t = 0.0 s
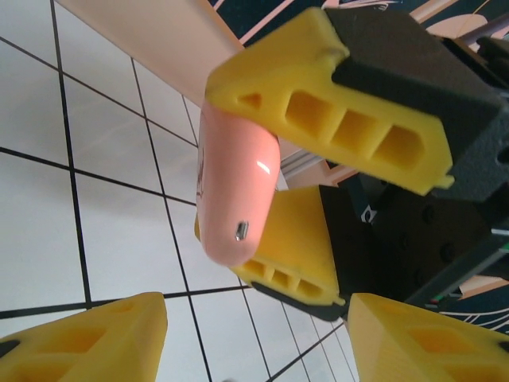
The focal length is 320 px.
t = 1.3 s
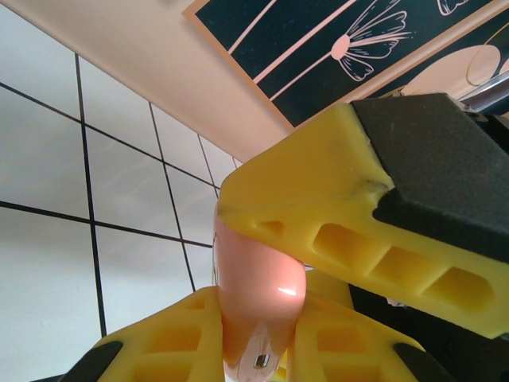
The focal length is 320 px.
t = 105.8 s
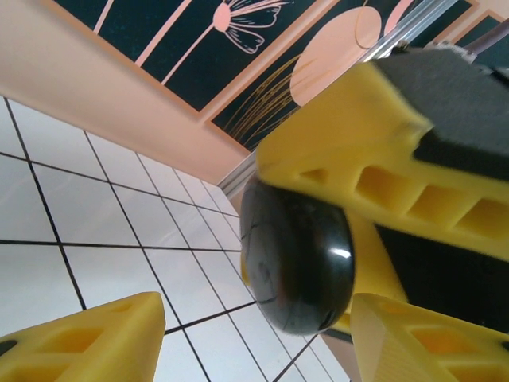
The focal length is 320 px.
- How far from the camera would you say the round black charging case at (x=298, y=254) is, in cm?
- 7.2 cm.
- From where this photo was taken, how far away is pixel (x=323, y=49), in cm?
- 65.6 cm.
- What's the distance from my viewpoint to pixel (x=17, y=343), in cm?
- 6.4 cm.
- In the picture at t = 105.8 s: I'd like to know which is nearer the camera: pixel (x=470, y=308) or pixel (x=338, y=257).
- Pixel (x=338, y=257).
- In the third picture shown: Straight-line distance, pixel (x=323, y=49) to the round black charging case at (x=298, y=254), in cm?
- 67.7 cm.
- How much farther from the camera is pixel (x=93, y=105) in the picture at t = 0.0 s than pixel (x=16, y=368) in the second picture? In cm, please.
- 13.5 cm.
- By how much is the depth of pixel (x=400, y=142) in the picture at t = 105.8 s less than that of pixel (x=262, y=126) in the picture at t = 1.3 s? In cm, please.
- 51.7 cm.
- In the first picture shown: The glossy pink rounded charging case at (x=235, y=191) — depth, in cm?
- 9.0 cm.
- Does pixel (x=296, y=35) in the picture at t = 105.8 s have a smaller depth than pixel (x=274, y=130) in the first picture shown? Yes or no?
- No.
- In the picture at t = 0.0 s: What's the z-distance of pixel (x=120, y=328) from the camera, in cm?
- 7.3 cm.
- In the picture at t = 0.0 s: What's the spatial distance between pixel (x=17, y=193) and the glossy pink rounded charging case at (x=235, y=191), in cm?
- 16.9 cm.
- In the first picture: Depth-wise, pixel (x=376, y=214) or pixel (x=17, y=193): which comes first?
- Pixel (x=376, y=214).
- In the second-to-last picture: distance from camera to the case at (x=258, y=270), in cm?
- 6.9 cm.
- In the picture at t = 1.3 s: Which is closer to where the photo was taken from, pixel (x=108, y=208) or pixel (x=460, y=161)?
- Pixel (x=460, y=161).
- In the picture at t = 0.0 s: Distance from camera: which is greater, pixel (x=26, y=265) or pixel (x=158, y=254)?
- Pixel (x=158, y=254).
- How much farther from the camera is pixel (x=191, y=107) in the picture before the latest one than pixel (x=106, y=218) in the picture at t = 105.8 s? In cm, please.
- 13.5 cm.
